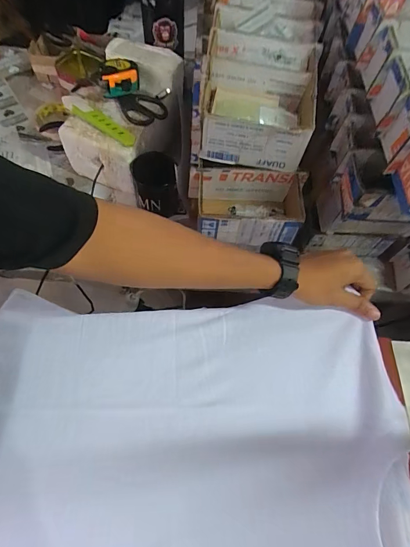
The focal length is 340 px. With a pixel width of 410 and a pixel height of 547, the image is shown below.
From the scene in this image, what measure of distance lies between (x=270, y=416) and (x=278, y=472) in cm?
5.5

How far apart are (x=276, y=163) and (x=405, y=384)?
351mm

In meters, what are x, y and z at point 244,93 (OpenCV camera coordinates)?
(0.064, -0.290, 0.547)

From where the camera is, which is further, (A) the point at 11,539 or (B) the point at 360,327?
(B) the point at 360,327

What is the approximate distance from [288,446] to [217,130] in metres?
0.41

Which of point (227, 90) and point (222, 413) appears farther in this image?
point (227, 90)

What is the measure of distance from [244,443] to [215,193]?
37.9 centimetres

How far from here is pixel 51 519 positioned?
337 millimetres

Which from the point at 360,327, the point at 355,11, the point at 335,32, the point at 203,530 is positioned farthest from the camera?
the point at 335,32

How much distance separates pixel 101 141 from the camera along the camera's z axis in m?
0.58

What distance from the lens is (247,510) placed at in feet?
1.15

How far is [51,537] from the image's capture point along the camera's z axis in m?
0.33

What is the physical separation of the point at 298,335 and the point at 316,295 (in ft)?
0.18

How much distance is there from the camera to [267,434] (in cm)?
37.8

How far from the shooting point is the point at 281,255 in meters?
0.39

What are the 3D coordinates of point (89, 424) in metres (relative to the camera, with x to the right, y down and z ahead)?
(-0.128, 0.168, 0.377)

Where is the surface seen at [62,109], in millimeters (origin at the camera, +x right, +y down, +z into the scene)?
(-315, -363, 751)

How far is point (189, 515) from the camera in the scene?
0.35 m

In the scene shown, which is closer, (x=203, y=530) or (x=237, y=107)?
(x=203, y=530)

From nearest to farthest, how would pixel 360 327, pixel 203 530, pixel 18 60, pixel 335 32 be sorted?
1. pixel 203 530
2. pixel 360 327
3. pixel 335 32
4. pixel 18 60

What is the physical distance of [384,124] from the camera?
16.57 inches

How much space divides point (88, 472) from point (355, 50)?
664 mm

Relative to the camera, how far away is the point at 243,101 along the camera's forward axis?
0.55 metres
